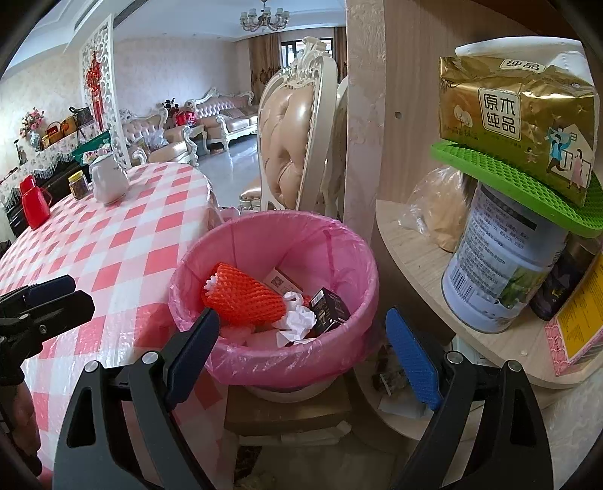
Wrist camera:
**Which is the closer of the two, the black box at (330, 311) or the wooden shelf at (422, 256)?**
The nearer one is the wooden shelf.

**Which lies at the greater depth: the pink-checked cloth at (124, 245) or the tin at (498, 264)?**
the pink-checked cloth

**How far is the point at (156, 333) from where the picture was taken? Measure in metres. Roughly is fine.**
0.21 metres.

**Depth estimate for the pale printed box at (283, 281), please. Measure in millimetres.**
The depth is 397 millimetres.

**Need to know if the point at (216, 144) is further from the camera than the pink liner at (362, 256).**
Yes

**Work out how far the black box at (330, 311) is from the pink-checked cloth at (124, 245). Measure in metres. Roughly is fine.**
~0.38 metres

